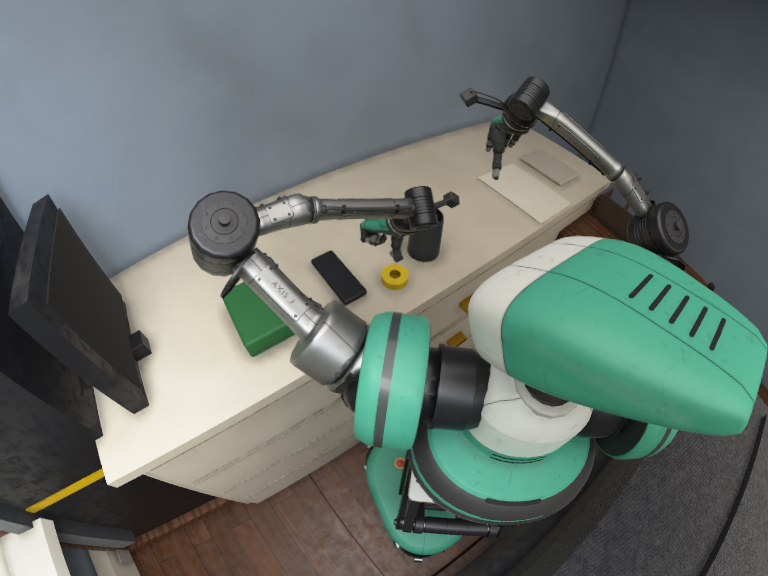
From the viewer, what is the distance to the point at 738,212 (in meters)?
1.516

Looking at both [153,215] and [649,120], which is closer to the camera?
[153,215]

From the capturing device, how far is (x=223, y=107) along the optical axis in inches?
32.17

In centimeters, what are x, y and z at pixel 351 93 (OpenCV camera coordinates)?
(-10.8, -64.4, 103.8)

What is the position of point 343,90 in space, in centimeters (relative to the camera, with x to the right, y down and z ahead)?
(-13.1, -64.1, 101.3)

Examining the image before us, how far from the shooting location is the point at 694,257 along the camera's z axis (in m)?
1.981

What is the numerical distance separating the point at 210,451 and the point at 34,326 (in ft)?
1.749

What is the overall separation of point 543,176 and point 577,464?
1146 millimetres

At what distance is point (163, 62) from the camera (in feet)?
2.042

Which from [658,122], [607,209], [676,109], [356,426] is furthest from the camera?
[658,122]

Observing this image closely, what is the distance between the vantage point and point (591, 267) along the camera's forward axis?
289mm

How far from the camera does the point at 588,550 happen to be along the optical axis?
2.336ft

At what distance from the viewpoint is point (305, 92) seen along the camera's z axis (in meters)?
0.941

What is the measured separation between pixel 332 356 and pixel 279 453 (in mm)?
823

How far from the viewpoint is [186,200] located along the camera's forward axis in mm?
935

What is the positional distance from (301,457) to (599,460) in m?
1.269

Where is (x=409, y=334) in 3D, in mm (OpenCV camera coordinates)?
(31, 57, 425)

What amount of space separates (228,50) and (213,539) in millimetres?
1919

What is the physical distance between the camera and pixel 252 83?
2.690ft

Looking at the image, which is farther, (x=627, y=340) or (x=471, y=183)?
(x=471, y=183)

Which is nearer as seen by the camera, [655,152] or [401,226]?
[401,226]

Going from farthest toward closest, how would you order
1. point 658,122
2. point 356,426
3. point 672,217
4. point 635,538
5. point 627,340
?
point 658,122 > point 635,538 > point 672,217 > point 356,426 > point 627,340

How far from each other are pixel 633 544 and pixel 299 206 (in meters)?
1.309
